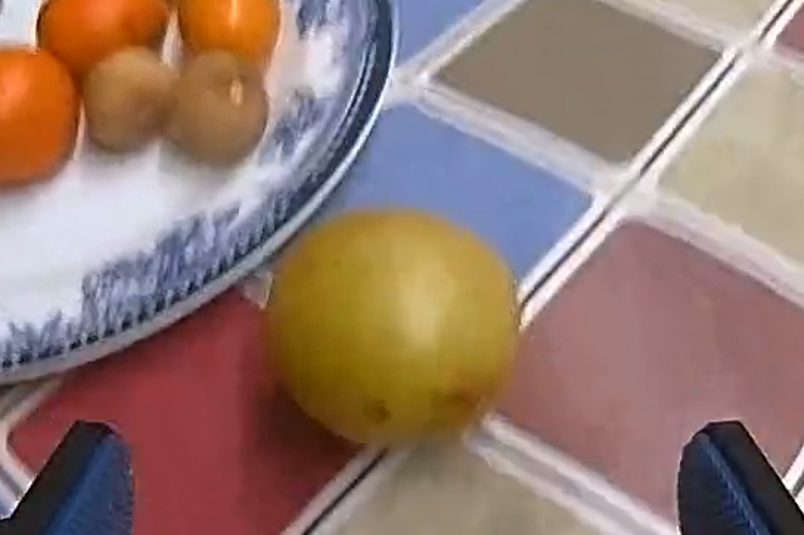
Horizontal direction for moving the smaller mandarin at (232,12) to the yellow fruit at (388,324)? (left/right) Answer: Right.
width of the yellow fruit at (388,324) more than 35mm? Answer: Yes.
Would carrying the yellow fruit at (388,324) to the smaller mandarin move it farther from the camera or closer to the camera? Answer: Farther.
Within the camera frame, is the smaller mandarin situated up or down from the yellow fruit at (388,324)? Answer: Up.
